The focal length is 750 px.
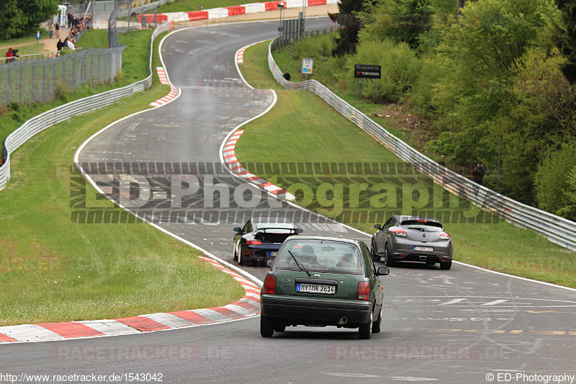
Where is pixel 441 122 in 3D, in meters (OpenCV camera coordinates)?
(9.51, -4.30, 46.50)

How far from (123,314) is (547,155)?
26.5m

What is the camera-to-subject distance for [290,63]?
78000 millimetres

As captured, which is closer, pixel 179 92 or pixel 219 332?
pixel 219 332

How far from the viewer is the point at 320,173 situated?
38.6 metres

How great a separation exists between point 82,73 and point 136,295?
126 feet

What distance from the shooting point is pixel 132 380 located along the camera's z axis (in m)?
6.93

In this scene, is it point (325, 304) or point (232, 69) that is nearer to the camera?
point (325, 304)

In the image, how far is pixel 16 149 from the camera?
1448 inches

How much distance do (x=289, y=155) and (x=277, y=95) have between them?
18.7m

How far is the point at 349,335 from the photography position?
10820 mm

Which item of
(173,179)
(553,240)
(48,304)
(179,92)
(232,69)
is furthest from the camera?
(232,69)

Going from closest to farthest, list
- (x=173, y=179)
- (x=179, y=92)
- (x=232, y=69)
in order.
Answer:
1. (x=173, y=179)
2. (x=179, y=92)
3. (x=232, y=69)

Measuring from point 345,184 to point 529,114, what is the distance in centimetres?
929

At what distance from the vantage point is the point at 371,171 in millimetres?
40125

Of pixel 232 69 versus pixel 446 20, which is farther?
pixel 232 69

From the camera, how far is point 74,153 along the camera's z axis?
37.7 metres

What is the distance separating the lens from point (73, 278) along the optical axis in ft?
55.3

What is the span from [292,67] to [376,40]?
513 inches

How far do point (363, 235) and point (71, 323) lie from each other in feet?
54.9

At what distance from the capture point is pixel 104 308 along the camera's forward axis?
1167cm

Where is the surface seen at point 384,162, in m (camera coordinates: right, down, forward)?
(5.42, -1.65, 41.88)

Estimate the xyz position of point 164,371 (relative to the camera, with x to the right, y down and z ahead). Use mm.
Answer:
(-1213, 1761, 7348)
